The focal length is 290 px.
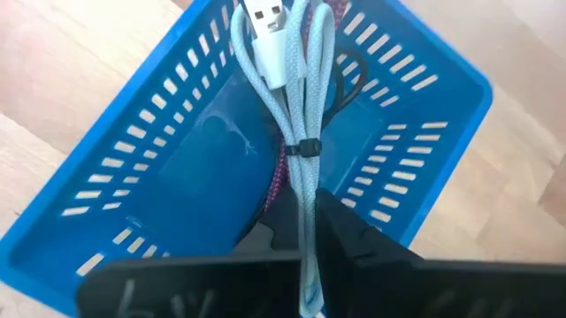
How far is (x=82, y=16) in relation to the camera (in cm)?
14.5

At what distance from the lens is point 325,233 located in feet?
0.249

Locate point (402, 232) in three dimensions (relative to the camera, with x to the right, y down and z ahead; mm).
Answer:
(47, 30, 112)

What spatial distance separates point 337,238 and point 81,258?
91 millimetres

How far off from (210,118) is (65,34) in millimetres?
83

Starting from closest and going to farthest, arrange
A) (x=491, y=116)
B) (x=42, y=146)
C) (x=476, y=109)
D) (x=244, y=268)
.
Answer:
(x=244, y=268) → (x=476, y=109) → (x=42, y=146) → (x=491, y=116)

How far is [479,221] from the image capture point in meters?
0.180

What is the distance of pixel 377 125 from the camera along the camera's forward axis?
166 millimetres

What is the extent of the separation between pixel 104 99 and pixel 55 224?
7.4 centimetres

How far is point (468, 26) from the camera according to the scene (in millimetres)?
186

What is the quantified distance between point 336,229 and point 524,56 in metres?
0.212

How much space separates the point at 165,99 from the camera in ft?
0.367

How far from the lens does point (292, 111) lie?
101 mm

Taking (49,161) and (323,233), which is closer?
(323,233)

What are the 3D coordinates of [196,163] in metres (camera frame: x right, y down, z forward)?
(-0.044, 0.004, 0.148)

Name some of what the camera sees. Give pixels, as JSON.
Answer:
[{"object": "bundled pale woven USB cable", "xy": [305, 116]}]

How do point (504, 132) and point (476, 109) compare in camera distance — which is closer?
point (476, 109)

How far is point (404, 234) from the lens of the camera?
111mm
